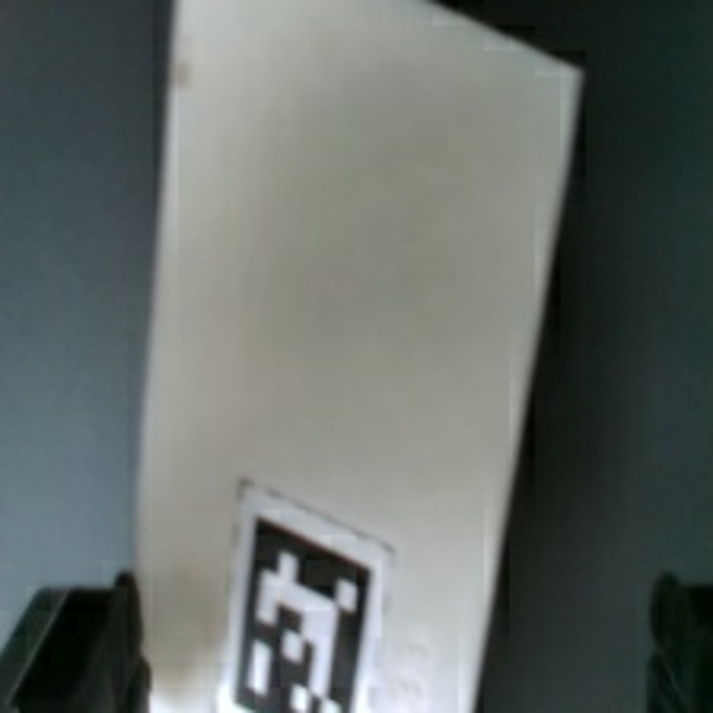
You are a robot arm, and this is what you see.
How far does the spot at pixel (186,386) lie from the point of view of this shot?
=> Roughly 9.0 cm.
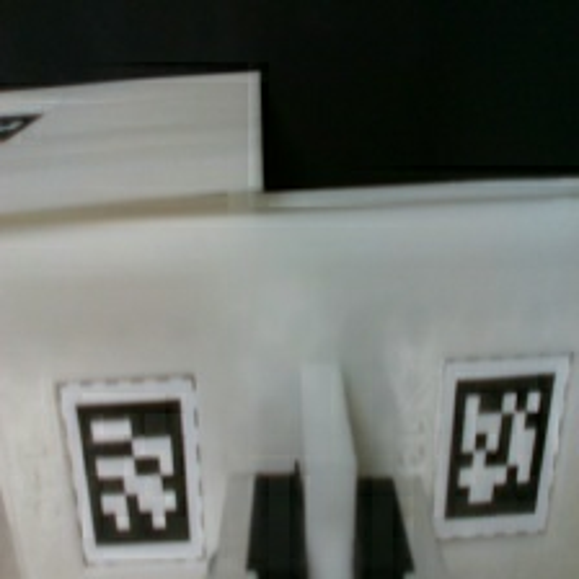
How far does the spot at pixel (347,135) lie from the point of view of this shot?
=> Roughly 12.8 cm.
